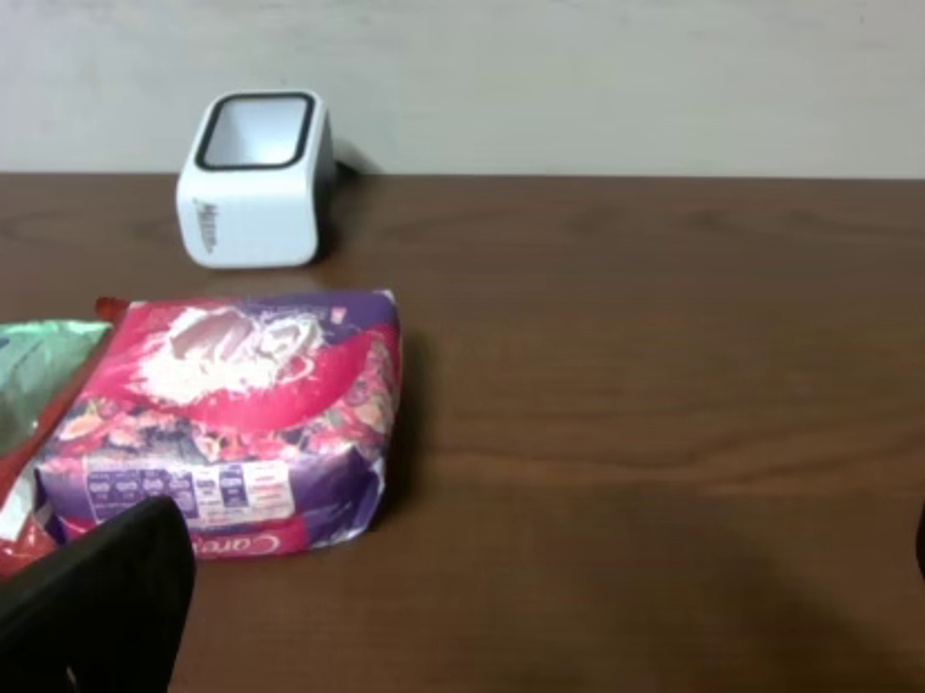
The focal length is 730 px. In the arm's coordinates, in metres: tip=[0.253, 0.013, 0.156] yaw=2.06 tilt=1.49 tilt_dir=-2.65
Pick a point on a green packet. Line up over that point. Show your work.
Green packet: at (5, 365)
Where the gripper would land: below the picture
Gap right in the picture ≈ -0.248 m
Gap up in the picture ≈ 0.204 m
Picture right, in the arm's axes = (cos(yaw), sin(yaw)) = (cos(2.06), sin(2.06)) = (-0.470, 0.883)
Picture up, in the arm's axes = (-sin(yaw), cos(yaw)) = (-0.883, -0.470)
Move = gap right × picture right + gap up × picture up = -0.248 × (-0.470, 0.883) + 0.204 × (-0.883, -0.470) = (-0.064, -0.315) m
Goal = tip + move = (0.253, 0.013) + (-0.064, -0.315) = (0.189, -0.302) m
Length of the move = √((-0.064)² + (-0.315)²) = 0.321 m
Lined up before moving (within 0.02 m)? 0.321 ≥ 0.02, so no
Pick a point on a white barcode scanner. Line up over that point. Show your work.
White barcode scanner: at (255, 182)
Where the gripper would land: below the picture
Gap right in the picture ≈ -0.184 m
Gap up in the picture ≈ 0.368 m
Picture right, in the arm's axes = (cos(yaw), sin(yaw)) = (cos(2.06), sin(2.06)) = (-0.470, 0.883)
Picture up, in the arm's axes = (-sin(yaw), cos(yaw)) = (-0.883, -0.470)
Move = gap right × picture right + gap up × picture up = -0.184 × (-0.470, 0.883) + 0.368 × (-0.883, -0.470) = (-0.238, -0.335) m
Goal = tip + move = (0.253, 0.013) + (-0.238, -0.335) = (0.015, -0.322) m
Length of the move = √((-0.238)² + (-0.335)²) = 0.411 m
Lined up before moving (within 0.02 m)? 0.411 ≥ 0.02, so no
